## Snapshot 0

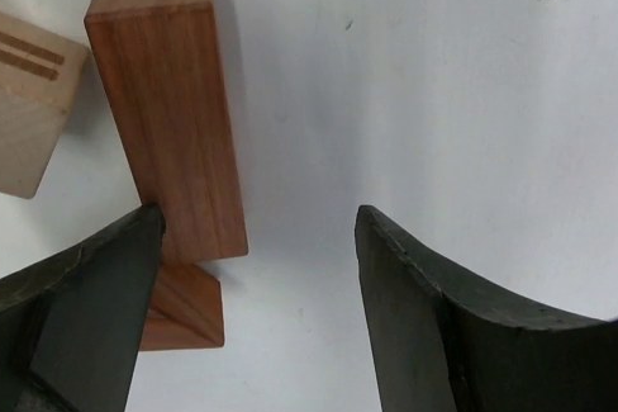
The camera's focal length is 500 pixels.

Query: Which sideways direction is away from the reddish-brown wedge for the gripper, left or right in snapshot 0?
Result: Right
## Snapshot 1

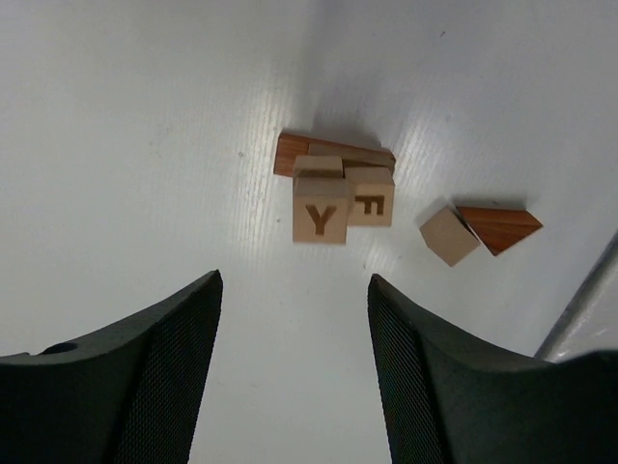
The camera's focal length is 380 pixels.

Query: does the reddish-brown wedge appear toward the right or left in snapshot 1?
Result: Right
